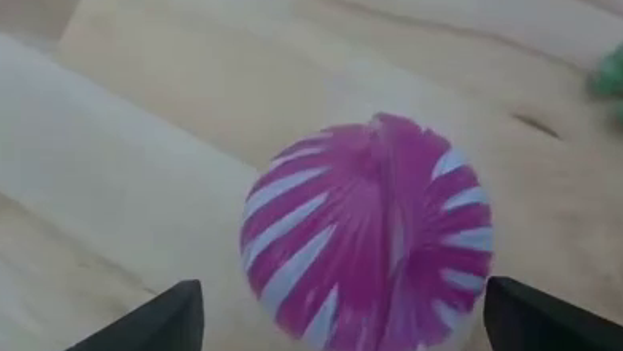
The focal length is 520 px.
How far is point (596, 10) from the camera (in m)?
0.135
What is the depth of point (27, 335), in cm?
15.5
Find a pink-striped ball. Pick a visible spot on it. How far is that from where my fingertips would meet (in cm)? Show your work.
Where the fingertips would meet: at (347, 297), depth ≈ 10.9 cm
Pink-striped ball: at (367, 238), depth ≈ 10.0 cm
Forward = object depth − fingertip depth = 10.0 − 10.9 = -0.9 cm
Right of the fingertips ≈ 0.3 cm
Down from the fingertips ≈ -1.3 cm
Distance = √(forward² + right² + down²) = √((-0.9)² + 0.3² + (-1.3)²) = 1.6 cm
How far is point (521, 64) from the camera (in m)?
0.137
